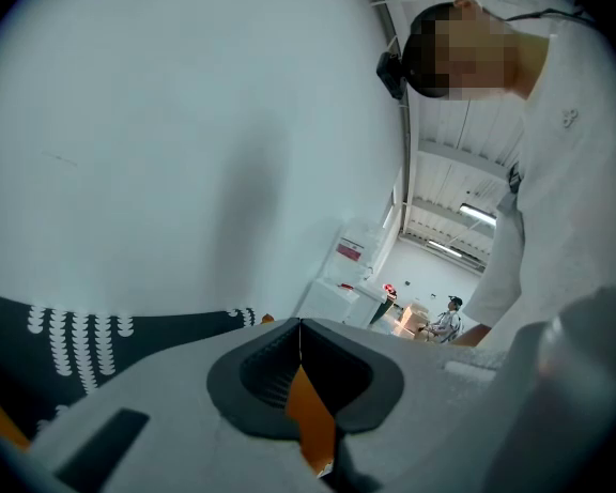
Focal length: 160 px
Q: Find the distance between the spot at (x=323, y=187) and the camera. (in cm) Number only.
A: 78.7
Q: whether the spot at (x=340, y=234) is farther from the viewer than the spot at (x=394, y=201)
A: No.
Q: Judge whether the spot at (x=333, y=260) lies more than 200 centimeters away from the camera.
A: No.
